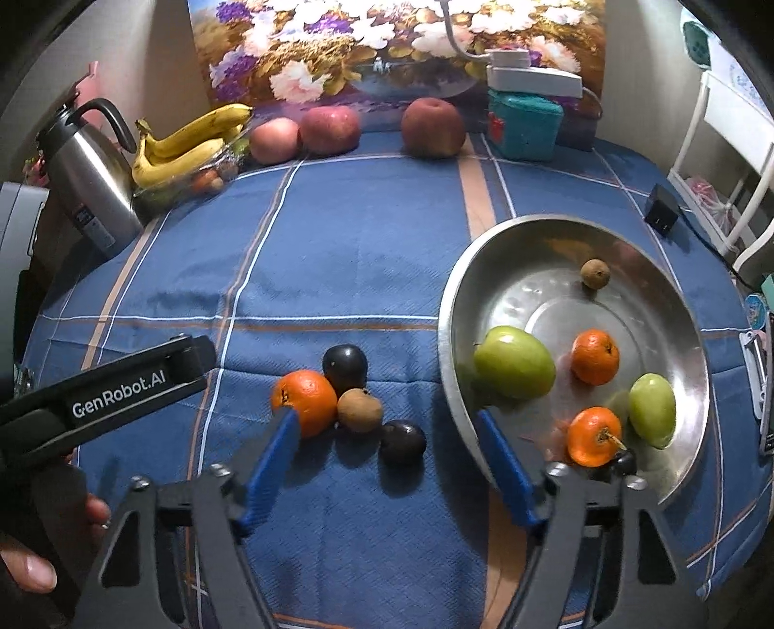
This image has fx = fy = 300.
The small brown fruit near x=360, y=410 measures 2.5 centimeters across.
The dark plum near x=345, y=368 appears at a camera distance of 17.2 centimeters.
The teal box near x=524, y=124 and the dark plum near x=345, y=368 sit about 32.7 centimeters from each other.
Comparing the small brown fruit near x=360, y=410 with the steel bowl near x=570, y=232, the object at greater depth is the steel bowl.
